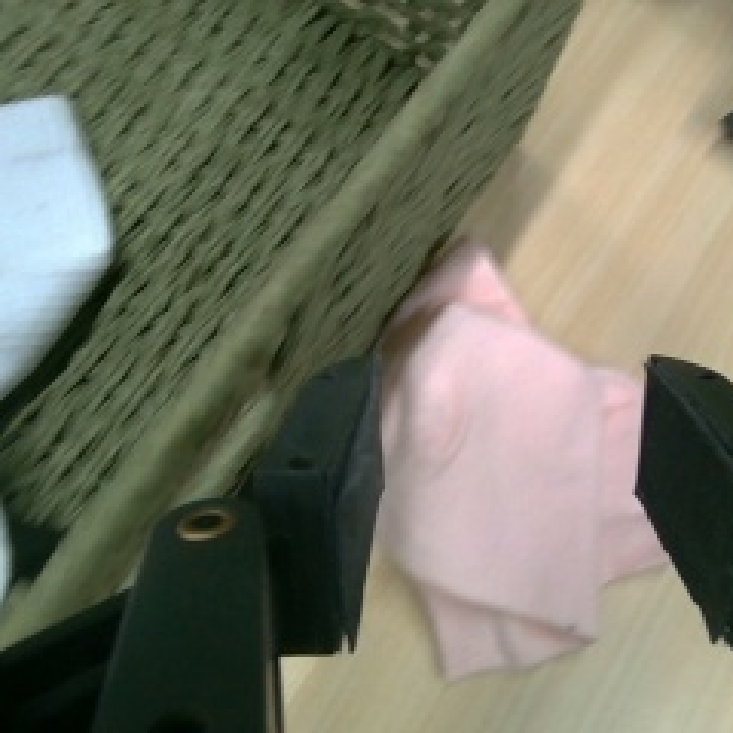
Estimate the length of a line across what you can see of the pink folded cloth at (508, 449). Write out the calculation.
True size ≈ 14.8 cm
Edges: (481, 249), (538, 663)
Apparent size = √((538 - 481)² + (663 - 249)²) = 418 px
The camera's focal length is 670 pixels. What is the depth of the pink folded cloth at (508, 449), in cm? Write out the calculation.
Depth = focal length × true size / apparent size = 670 × 14.8 / 418 = 23.7 cm
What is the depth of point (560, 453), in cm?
24.4
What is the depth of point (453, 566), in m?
0.226
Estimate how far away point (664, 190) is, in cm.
28.6
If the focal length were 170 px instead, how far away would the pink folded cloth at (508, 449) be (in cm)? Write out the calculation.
Depth = focal length × true size / apparent size = 170 × 14.8 / 418 = 6.0 cm
